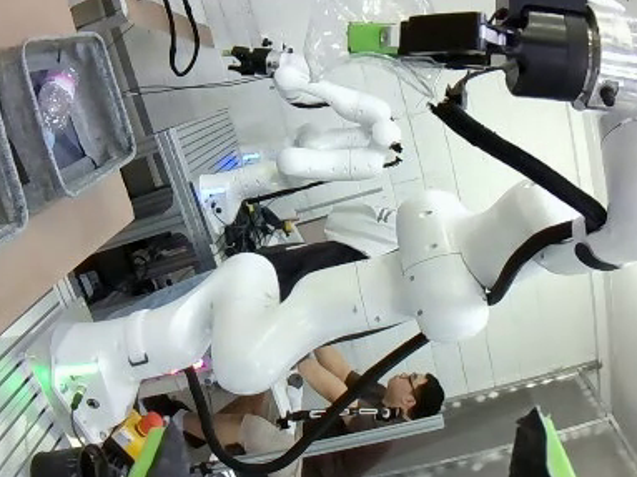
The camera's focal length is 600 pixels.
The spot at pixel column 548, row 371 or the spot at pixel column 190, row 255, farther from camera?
spot at pixel column 548, row 371
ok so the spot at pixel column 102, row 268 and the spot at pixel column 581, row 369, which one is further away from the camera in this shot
spot at pixel column 581, row 369
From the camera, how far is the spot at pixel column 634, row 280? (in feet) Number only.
10.0
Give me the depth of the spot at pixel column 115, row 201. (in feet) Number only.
3.4
